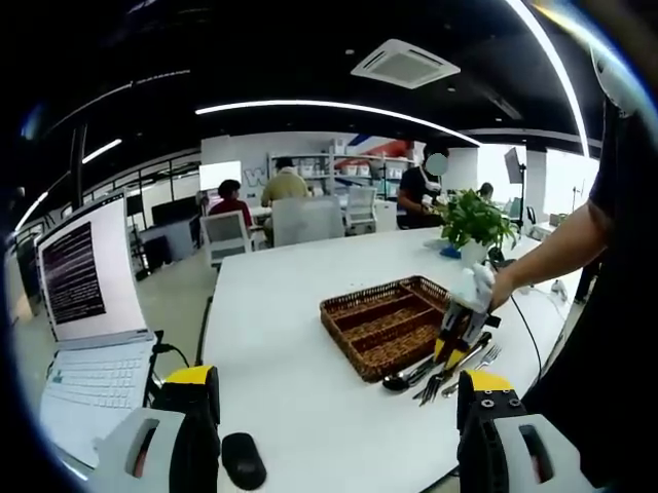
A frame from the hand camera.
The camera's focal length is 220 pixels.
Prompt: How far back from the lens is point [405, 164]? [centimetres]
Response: Approximately 478.4 cm.

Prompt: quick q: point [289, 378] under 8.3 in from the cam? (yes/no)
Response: no

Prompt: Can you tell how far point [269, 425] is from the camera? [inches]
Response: 10.8 in or so.

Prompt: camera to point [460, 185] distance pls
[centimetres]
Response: 505.5 cm from the camera.

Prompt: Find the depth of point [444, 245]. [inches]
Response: Somewhere near 45.0 in.

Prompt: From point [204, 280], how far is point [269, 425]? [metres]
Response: Straight line: 2.771 m.

